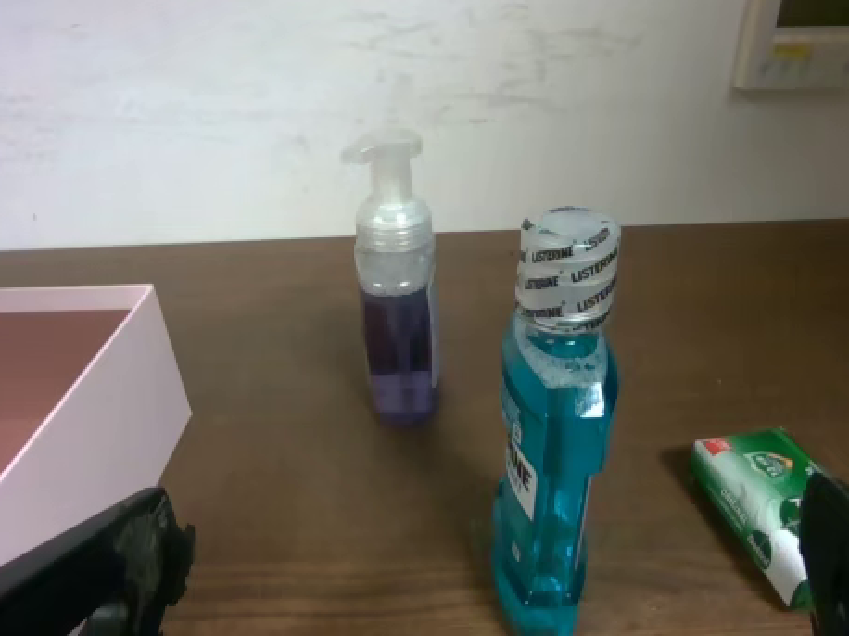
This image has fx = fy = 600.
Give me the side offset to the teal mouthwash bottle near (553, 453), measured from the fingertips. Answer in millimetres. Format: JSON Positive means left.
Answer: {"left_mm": -29}
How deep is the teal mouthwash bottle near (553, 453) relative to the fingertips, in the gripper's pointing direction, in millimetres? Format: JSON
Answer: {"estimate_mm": 86}
